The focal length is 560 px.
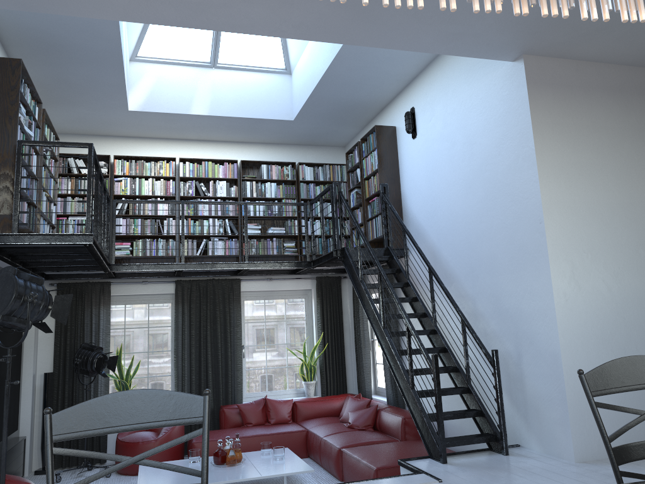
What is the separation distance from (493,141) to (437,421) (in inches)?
101

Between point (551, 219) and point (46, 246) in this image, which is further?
point (46, 246)

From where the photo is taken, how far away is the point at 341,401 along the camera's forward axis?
26.3ft

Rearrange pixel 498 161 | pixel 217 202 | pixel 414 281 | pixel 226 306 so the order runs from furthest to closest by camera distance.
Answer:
1. pixel 226 306
2. pixel 217 202
3. pixel 414 281
4. pixel 498 161

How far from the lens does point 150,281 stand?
7.90m

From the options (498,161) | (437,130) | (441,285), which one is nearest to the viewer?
(498,161)

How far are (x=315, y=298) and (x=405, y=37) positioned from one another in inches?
198

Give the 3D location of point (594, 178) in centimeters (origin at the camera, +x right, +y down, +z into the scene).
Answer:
(232, -35, 476)

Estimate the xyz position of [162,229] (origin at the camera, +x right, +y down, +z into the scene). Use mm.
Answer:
(-2271, 143, 7906)

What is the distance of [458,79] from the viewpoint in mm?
5823

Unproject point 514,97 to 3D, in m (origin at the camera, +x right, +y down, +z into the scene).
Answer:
(1.69, -1.08, 4.91)

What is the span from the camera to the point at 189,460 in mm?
6084

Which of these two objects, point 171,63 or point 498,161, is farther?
point 171,63

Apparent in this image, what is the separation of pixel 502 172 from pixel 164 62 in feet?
15.9

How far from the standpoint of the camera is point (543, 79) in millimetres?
4817

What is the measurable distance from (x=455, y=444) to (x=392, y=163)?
3.68 meters

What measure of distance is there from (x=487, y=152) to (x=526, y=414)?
2.36 m

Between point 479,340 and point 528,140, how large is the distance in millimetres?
1777

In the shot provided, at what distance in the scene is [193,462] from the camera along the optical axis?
6054 millimetres

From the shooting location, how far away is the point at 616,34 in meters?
4.54

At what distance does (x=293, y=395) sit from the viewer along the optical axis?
836cm

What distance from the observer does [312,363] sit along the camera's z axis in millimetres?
8298
